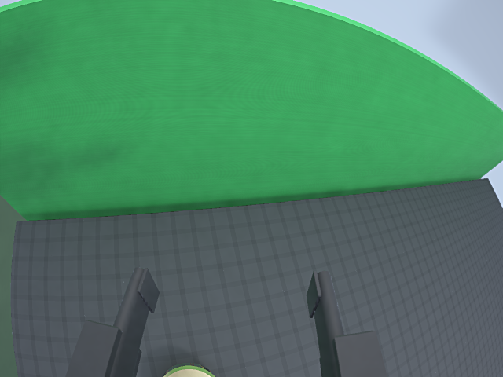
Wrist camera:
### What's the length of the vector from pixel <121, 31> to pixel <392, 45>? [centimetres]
Approximately 27.5 centimetres.

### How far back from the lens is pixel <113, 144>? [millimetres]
Approximately 266 millimetres.

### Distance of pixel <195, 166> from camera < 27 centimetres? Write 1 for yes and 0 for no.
0

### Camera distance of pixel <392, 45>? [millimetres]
Approximately 219 millimetres.

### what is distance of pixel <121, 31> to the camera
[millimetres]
Approximately 156 millimetres.

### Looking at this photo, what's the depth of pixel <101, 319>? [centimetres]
Approximately 28.0 centimetres.

